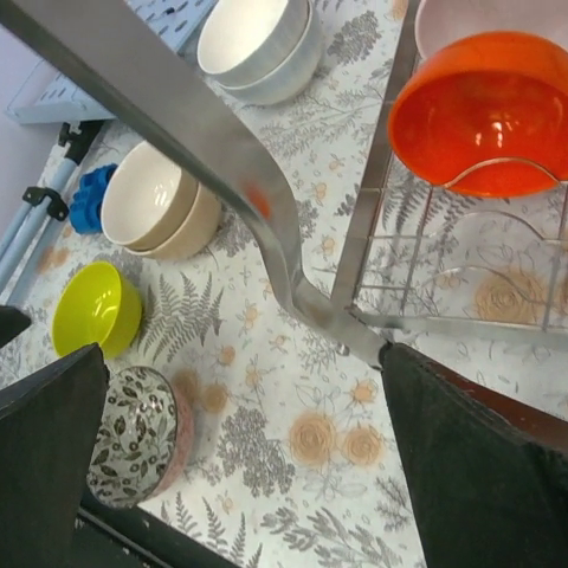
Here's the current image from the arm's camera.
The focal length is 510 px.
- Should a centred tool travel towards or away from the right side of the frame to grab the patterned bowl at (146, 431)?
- Away from
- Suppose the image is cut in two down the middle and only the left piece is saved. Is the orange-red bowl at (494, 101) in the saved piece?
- No
